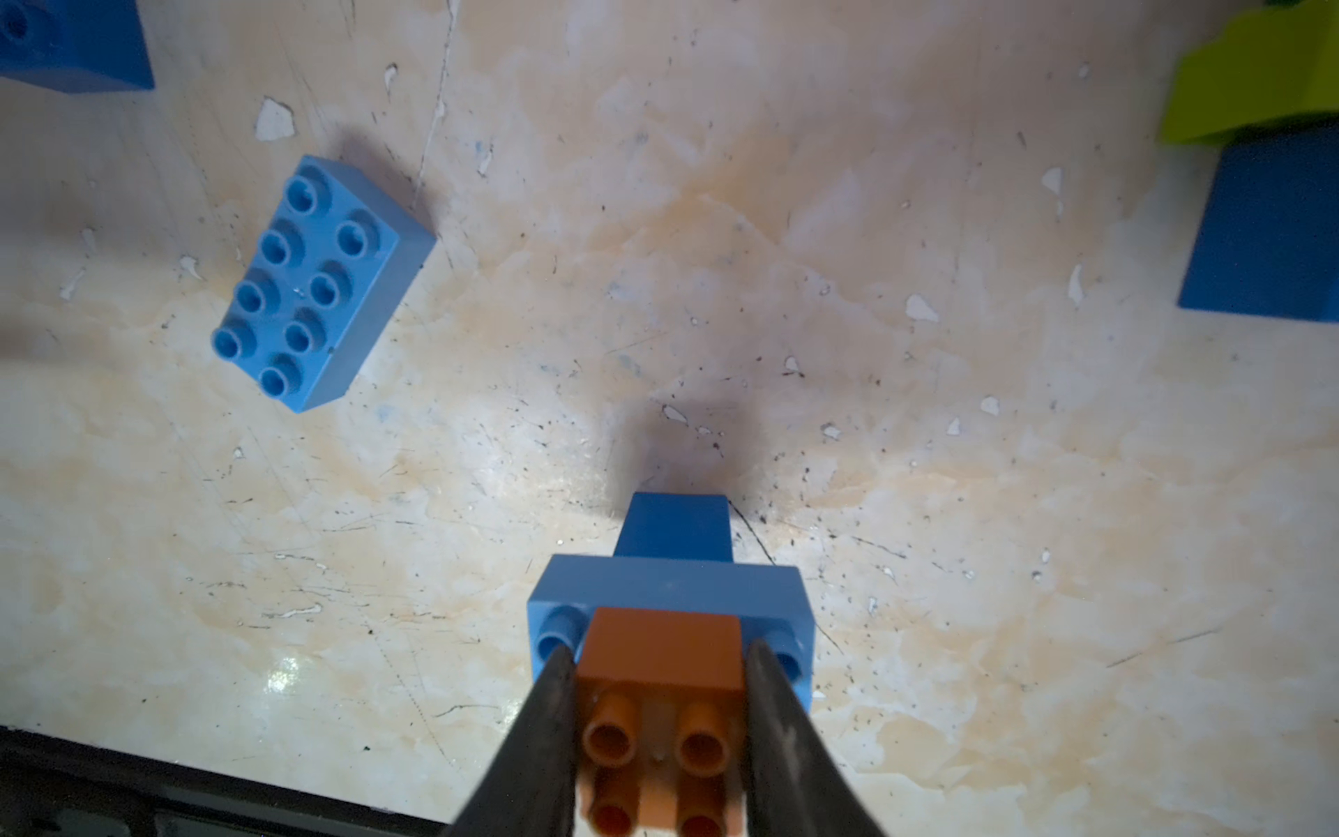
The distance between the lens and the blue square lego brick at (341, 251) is 12.5 centimeters.
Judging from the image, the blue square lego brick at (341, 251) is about 6.3 centimeters long.
